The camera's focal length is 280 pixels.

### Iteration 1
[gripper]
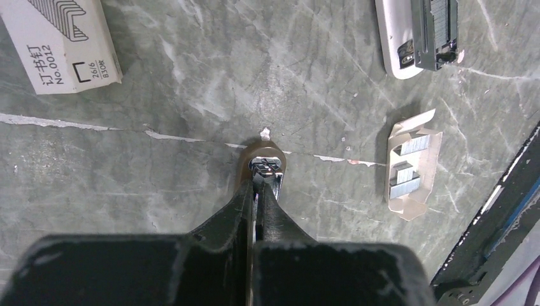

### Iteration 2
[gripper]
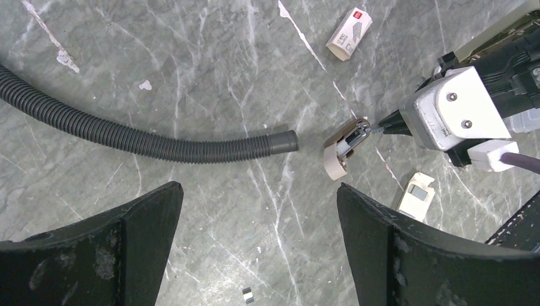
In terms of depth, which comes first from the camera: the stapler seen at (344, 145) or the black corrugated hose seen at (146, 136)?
the black corrugated hose

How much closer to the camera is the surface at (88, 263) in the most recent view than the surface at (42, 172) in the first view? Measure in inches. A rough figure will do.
2 inches

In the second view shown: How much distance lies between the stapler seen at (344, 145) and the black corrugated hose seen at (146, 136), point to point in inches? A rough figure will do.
9 inches

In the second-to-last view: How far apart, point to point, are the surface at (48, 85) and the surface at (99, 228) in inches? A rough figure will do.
3 inches

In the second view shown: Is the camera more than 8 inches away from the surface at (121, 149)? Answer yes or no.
yes

